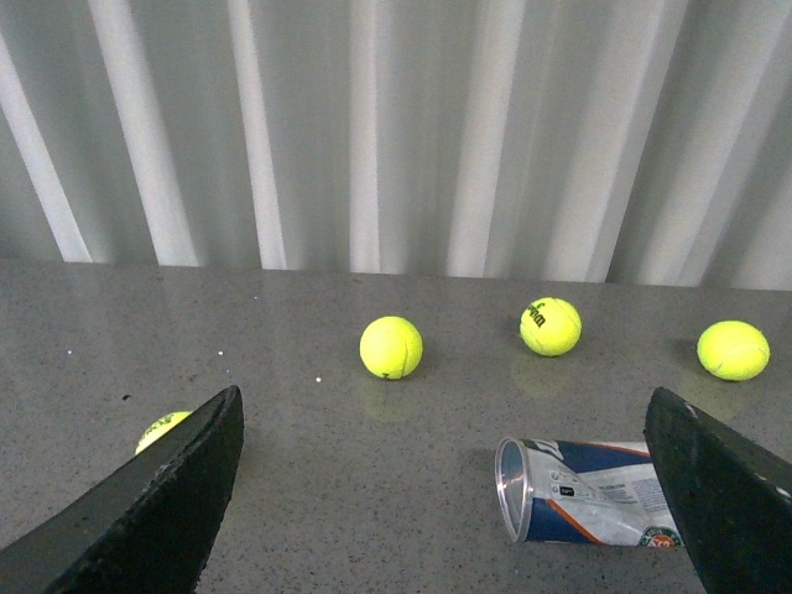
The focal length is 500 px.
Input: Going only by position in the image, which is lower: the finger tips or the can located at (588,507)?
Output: the can located at (588,507)
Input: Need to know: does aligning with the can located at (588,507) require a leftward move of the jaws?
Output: no
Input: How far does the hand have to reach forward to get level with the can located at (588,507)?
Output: 139 millimeters
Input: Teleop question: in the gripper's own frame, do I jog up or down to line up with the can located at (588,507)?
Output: down
